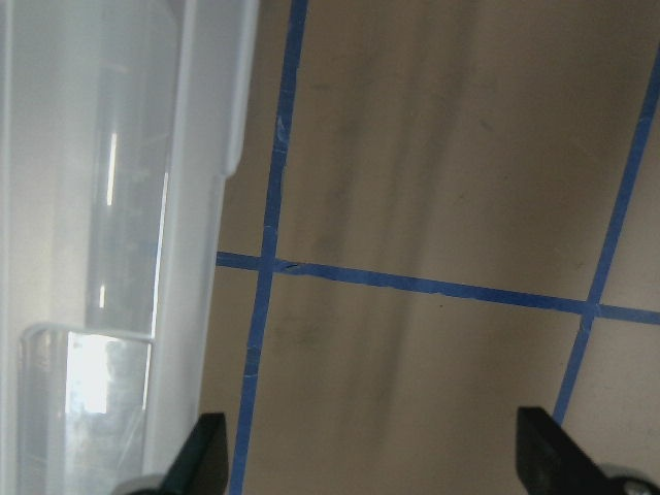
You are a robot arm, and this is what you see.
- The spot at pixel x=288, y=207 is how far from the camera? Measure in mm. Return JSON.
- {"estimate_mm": 315}
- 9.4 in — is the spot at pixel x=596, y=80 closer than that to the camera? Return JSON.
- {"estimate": false}
